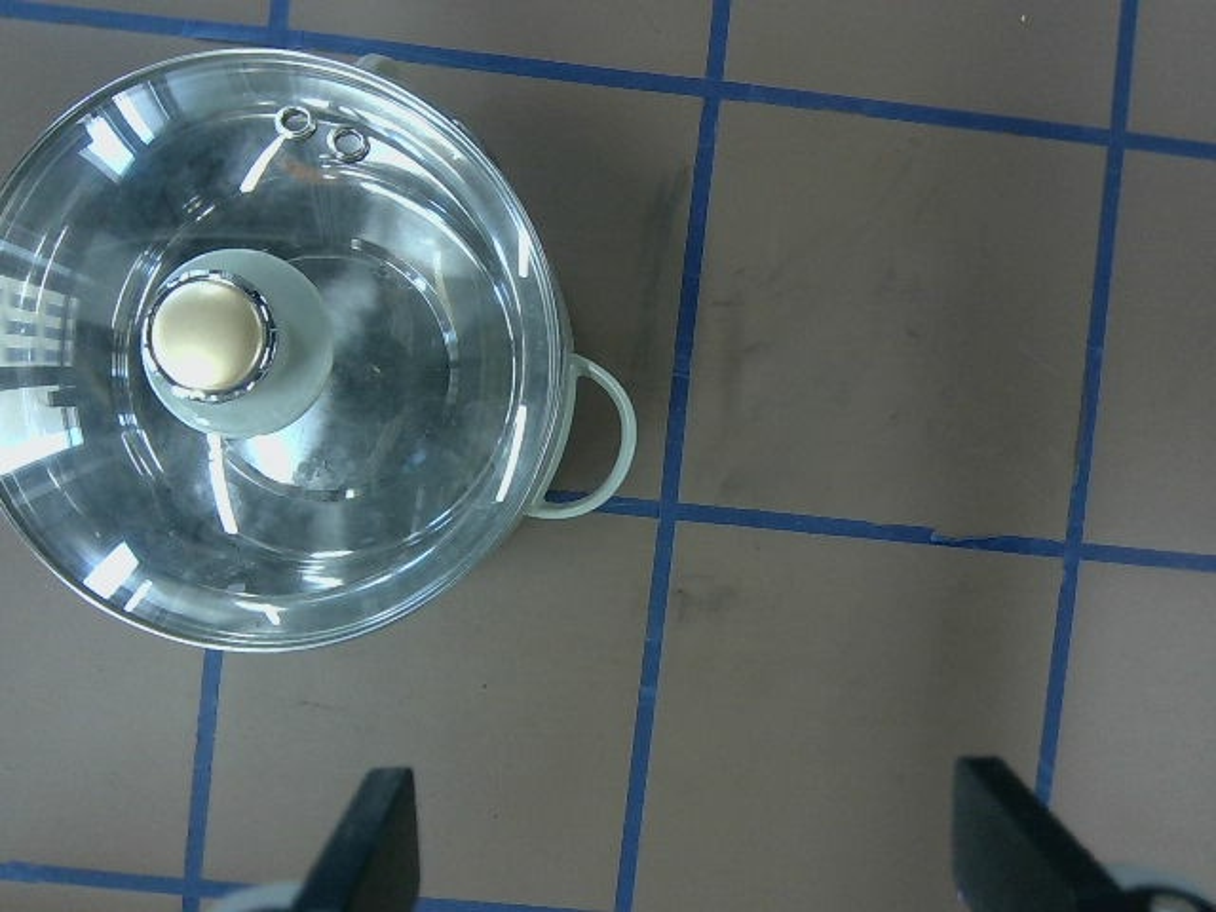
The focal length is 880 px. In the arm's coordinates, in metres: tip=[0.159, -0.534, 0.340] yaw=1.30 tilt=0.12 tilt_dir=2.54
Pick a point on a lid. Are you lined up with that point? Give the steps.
Lid: pixel (382, 477)
Spot straight below the gripper: (612, 572)
Gap right in the picture ~ -0.112 m
Gap up in the picture ~ 0.056 m
Picture right, in the arm's axes = (cos(yaw), sin(yaw)) = (cos(1.30), sin(1.30)) = (0.267, 0.964)
Picture up, in the arm's axes = (-sin(yaw), cos(yaw)) = (-0.964, 0.267)
Move = gap right * picture right + gap up * picture up = -0.112 * (0.267, 0.964) + 0.056 * (-0.964, 0.267) = (-0.084, -0.093) m
New position = tip + move = (0.159, -0.534) + (-0.084, -0.093) = (0.075, -0.627) m
Distance to move = sqrt((-0.084)**2 + (-0.093)**2) = 0.125 m
Lined up (within 0.02 m)? 0.125 >= 0.02, so no
